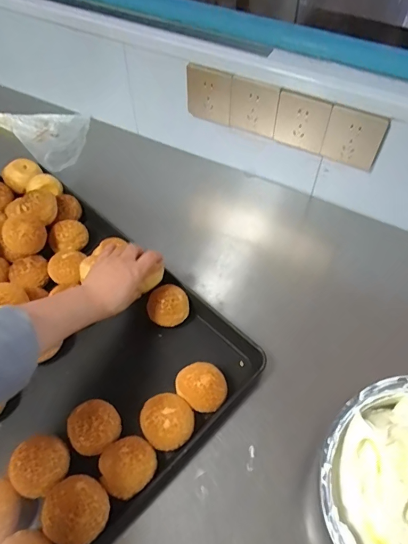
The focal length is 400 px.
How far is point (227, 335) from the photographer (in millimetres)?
583

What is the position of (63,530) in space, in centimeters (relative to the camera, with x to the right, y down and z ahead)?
(-14.3, 26.2, 40.9)

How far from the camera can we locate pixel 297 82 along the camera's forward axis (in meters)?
0.614

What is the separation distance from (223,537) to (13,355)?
0.313 meters

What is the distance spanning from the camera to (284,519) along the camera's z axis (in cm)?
45.9

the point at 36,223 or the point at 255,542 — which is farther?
the point at 36,223

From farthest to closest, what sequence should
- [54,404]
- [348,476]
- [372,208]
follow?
[372,208], [54,404], [348,476]

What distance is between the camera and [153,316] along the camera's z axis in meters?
0.577

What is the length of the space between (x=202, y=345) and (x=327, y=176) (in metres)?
0.371

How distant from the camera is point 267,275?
3.049 ft

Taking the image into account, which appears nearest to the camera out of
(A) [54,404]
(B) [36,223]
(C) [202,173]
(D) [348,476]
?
(D) [348,476]

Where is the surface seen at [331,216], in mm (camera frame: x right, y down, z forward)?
(250, -108, 792)

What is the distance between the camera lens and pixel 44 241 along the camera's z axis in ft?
2.058

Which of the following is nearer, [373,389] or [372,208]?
[373,389]

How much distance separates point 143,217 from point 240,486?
60.6cm

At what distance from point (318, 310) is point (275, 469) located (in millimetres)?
485

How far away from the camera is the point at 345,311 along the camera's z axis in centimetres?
87.9

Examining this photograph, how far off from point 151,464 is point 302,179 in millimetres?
528

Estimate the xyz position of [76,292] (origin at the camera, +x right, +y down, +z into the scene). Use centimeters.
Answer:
(-14.8, 2.4, 46.9)

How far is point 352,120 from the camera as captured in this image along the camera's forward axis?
0.596 m

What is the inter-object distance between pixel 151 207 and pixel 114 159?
14.7 cm

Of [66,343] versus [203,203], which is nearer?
[66,343]

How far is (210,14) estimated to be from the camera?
2.043 feet
